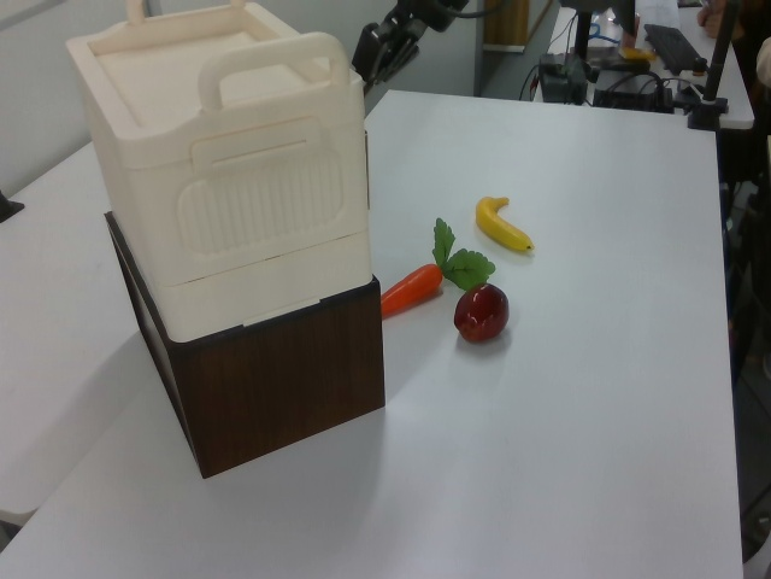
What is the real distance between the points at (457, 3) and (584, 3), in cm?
14.3
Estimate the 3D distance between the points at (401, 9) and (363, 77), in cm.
8.7
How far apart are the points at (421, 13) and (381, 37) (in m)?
0.05
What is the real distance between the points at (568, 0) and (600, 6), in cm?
3.1
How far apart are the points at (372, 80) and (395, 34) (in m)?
0.06
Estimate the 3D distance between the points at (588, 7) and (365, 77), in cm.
24.3
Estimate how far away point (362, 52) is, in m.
0.78
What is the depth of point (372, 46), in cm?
76.5
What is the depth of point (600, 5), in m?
0.68
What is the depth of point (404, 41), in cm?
79.0
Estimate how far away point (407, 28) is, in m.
0.78
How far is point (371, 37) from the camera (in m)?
0.76
